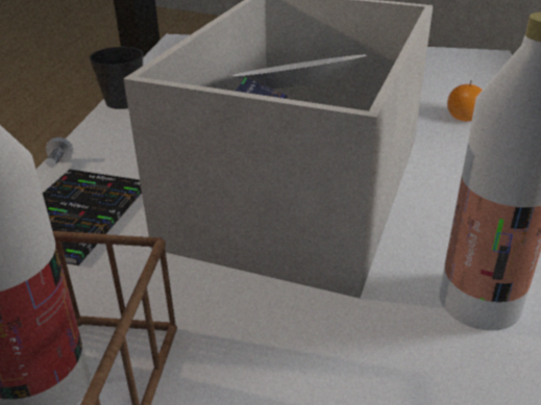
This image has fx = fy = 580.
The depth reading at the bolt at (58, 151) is 87 centimetres.
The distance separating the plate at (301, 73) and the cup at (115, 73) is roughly 44 centimetres.
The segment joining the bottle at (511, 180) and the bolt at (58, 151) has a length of 64 centimetres.
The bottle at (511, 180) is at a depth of 50 centimetres.
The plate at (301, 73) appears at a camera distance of 69 centimetres.
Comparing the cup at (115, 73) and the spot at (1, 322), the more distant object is the cup at (115, 73).
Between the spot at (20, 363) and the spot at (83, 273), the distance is 21 centimetres.
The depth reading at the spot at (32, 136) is 259 centimetres.
